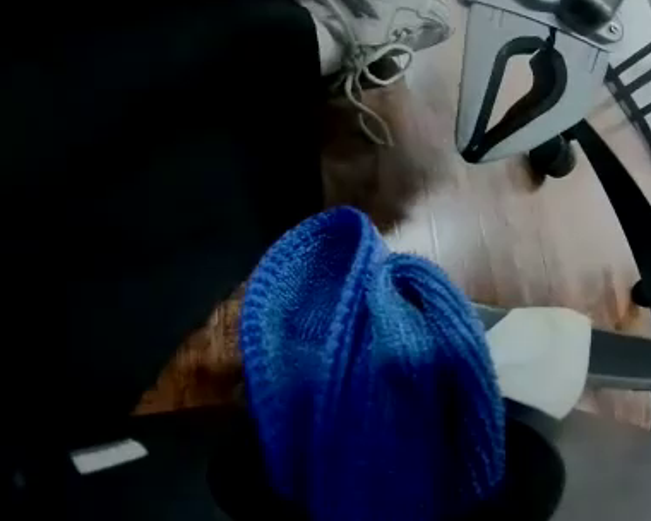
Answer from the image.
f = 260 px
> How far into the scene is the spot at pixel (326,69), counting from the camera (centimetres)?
17.9 cm.
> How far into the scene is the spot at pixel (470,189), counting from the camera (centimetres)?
23.9 cm.
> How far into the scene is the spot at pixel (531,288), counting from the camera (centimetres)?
22.5 cm.
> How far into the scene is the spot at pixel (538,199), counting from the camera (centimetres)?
27.0 cm.
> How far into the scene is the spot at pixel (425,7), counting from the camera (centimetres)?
17.4 cm.
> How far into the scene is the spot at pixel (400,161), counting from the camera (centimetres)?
22.6 cm.
